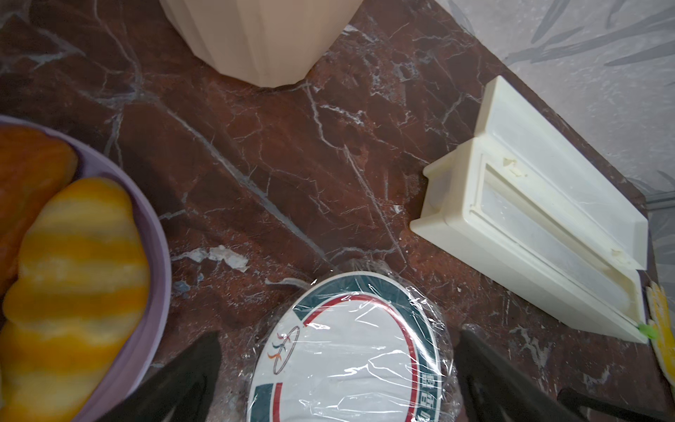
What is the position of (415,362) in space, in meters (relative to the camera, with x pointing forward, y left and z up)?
(0.237, -0.080, -0.143)

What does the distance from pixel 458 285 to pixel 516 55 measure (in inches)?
17.23

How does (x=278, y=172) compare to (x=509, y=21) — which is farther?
(x=509, y=21)

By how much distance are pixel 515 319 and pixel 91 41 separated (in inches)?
20.81

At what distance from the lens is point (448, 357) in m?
0.27

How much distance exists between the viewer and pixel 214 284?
187 mm

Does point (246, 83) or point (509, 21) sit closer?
point (246, 83)

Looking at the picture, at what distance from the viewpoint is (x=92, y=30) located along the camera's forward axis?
187 mm

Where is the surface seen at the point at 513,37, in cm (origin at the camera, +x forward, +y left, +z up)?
(42.4, -31.9, 29.1)

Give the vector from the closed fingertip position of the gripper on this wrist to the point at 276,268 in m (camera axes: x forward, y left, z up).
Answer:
(0.114, 0.053, 0.002)

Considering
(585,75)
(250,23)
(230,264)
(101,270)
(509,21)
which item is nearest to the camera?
(101,270)

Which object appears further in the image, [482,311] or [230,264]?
[482,311]

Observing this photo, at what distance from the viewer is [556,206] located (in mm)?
272

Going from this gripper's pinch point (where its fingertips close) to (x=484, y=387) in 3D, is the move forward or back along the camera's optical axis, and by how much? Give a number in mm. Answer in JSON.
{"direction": "back", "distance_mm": 19}

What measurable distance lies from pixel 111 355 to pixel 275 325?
0.310ft

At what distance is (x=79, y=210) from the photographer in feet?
0.44

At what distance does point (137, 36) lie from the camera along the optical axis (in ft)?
0.65

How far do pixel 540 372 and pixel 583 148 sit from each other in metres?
0.47

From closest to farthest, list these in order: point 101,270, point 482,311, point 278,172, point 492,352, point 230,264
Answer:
point 492,352, point 101,270, point 230,264, point 278,172, point 482,311

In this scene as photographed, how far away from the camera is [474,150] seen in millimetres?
232

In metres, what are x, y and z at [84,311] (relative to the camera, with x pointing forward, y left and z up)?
(0.126, 0.134, -0.050)

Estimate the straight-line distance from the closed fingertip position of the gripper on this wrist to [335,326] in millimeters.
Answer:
124

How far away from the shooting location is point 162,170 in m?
0.19

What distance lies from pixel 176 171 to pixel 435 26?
42.4cm

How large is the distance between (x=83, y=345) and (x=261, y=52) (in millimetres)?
205

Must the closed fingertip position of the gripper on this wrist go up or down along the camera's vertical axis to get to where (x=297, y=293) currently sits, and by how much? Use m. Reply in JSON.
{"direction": "down", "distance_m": 0.020}

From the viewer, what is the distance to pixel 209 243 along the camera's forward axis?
191mm
